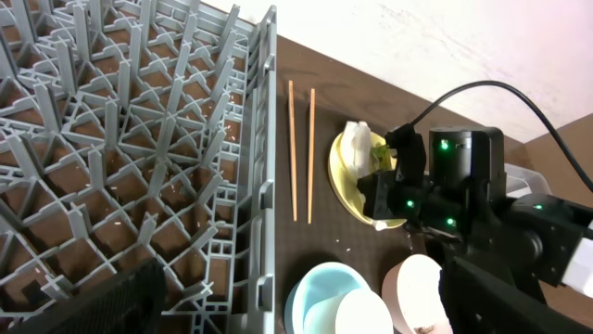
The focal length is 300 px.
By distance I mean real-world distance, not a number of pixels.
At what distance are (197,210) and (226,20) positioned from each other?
1.040 feet

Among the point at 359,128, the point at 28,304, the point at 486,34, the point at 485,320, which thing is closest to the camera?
the point at 485,320

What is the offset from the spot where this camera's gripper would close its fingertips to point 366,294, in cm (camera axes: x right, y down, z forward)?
(7.4, 10.3, 22.7)

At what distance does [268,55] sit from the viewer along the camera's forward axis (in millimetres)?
406

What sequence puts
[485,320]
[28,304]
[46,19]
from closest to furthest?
[485,320]
[28,304]
[46,19]

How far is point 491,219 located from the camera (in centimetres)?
28.8

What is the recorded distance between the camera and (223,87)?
0.40 meters

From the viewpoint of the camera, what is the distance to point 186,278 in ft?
1.04

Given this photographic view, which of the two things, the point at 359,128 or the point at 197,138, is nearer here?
the point at 197,138

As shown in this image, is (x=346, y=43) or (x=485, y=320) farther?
(x=346, y=43)

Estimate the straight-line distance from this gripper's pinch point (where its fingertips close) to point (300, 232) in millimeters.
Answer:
329

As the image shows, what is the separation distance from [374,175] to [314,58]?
31.5 centimetres

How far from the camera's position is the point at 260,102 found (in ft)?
1.29

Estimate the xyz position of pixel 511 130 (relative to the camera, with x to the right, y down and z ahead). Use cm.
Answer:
(63.9, -11.1, 89.5)

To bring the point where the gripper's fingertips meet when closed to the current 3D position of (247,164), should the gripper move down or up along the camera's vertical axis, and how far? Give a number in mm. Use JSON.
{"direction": "up", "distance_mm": 37}

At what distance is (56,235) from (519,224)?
1.407 feet

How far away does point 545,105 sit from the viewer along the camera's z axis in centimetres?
80.0

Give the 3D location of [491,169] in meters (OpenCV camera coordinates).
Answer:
(0.189, 0.002, 0.293)

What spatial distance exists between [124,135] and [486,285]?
37.2 centimetres

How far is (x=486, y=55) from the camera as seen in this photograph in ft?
2.13

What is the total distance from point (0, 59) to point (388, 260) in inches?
21.18

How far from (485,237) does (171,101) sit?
367mm

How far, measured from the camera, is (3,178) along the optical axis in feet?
0.90

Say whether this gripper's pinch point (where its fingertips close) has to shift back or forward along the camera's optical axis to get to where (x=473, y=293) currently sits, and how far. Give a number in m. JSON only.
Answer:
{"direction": "back", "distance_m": 0.019}

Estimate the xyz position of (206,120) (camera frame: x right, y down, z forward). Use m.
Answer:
(-0.126, -0.064, 0.408)

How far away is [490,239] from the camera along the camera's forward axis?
28.6 cm
